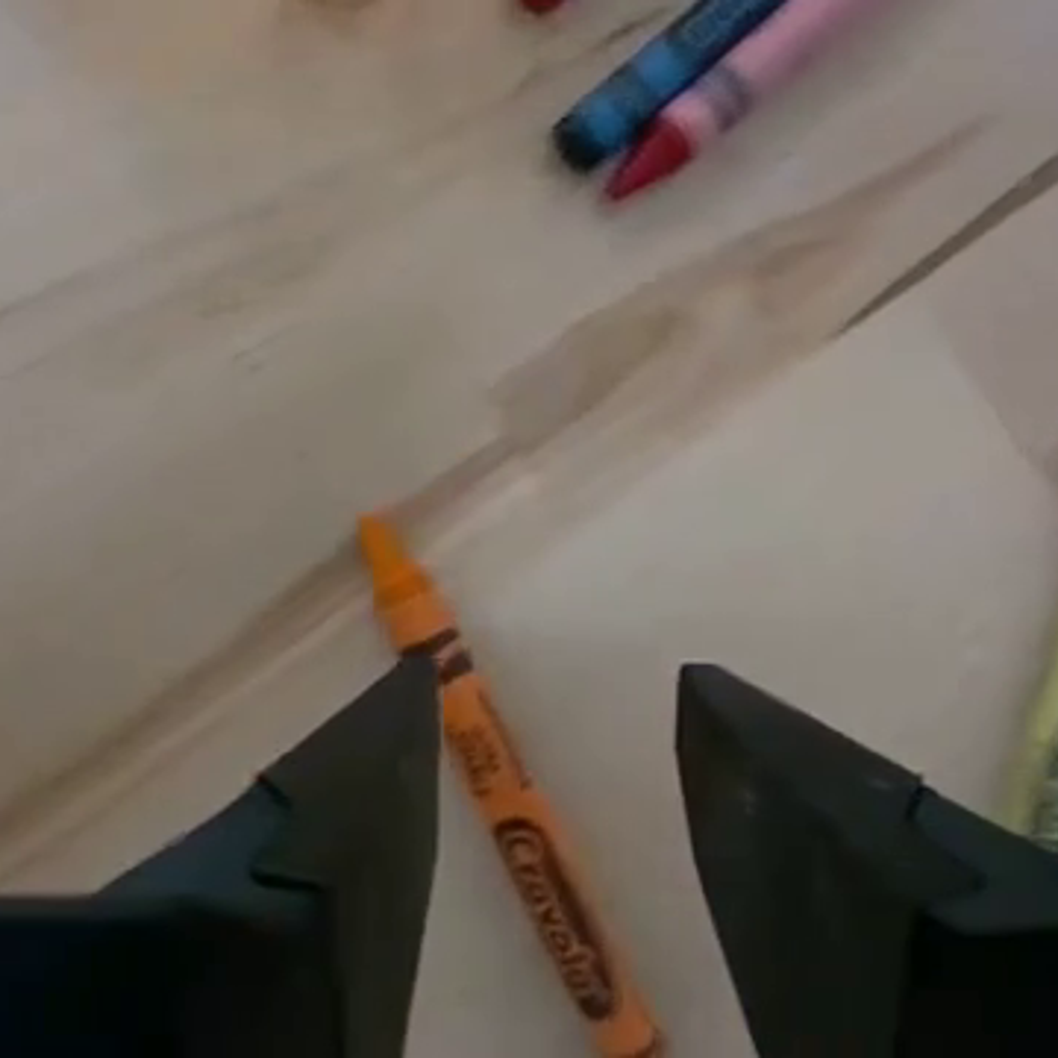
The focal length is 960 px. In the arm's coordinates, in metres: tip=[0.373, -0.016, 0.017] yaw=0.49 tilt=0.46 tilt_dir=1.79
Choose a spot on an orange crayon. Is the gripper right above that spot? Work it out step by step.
Orange crayon: pixel (495, 809)
Spot straight below the gripper: (526, 690)
Error right in the image ≈ -0.006 m
Error up in the image ≈ -0.015 m
Image right, in the arm's axes = (cos(yaw), sin(yaw)) = (cos(0.49), sin(0.49)) = (0.882, 0.471)
Image up, in the arm's axes = (-sin(yaw), cos(yaw)) = (-0.471, 0.882)
Move = error right · image right + error up · image up = -0.006 · (0.882, 0.471) + (-0.015) · (-0.471, 0.882) = (0.002, -0.016) m
Target = tip + move = (0.373, -0.016) + (0.002, -0.016) = (0.375, -0.032) m
Length of the move = √(0.002² + (-0.016)²) = 0.016 m
Lined up (within 0.02 m)? 0.016 < 0.02, so yes
